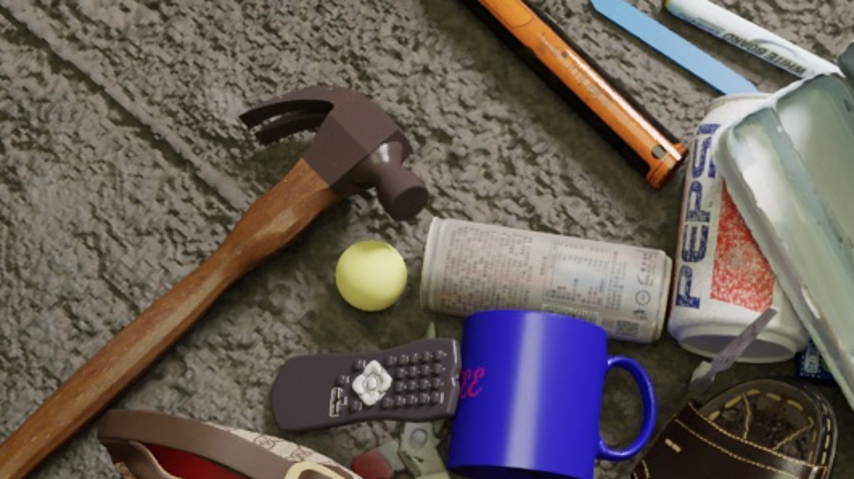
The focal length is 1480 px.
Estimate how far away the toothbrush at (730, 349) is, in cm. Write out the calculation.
Edge pixels: (690, 388), (777, 311)
Physical size parallel to the image plane ≈ 6.0 cm
Size in pixels = √((777 − 690)² + (388 − 311)²) = 116 px
Distance from the camera = focal length × physical size / size in pixels = 1480 × 6.0 / 116 = 76.6 cm
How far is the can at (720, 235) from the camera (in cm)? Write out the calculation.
Edge pixels: (715, 101), (757, 364)
Physical size parallel to the image plane ≈ 14.9 cm
Size in pixels = √((757 − 715)² + (364 − 101)²) = 266 px
Distance from the camera = focal length × physical size / size in pixels = 1480 × 14.9 / 266 = 82.9 cm
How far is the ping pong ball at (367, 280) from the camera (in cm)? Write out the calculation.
Edge pixels: (334, 275), (408, 275)
Physical size parallel to the image plane ≈ 4.1 cm
Size in pixels = 408 − 334 = 74 px
Distance from the camera = focal length × physical size / size in pixels = 1480 × 4.1 / 74 = 82.0 cm
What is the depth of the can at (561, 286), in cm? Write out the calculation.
Edge pixels: (422, 262), (668, 299)
Physical size parallel to the image plane ≈ 13.9 cm
Size in pixels = √((668 − 422)² + (299 − 262)²) = 249 px
Distance from the camera = focal length × physical size / size in pixels = 1480 × 13.9 / 249 = 82.6 cm
